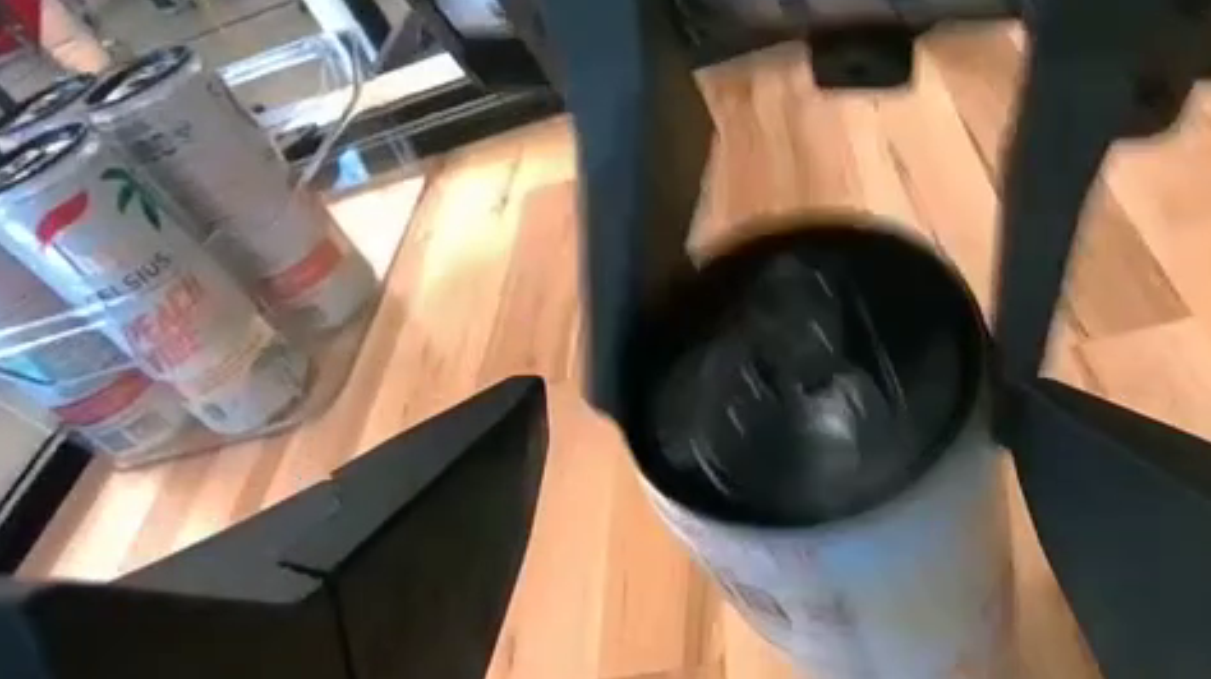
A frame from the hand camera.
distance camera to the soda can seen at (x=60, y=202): 33.6 cm
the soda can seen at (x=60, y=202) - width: 5.4 cm
